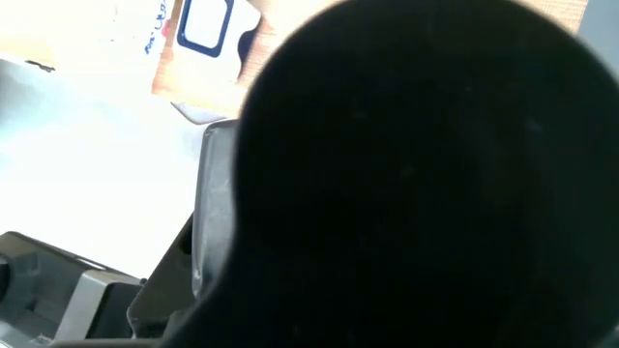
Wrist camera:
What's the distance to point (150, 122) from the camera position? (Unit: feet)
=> Around 5.0 feet.
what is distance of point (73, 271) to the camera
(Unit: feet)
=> Around 1.5 feet.
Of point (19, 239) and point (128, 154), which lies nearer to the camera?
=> Point (19, 239).
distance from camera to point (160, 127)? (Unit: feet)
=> Around 4.9 feet.
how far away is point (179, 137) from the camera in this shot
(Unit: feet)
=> Around 4.8 feet.
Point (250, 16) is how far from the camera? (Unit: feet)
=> Around 1.5 feet.
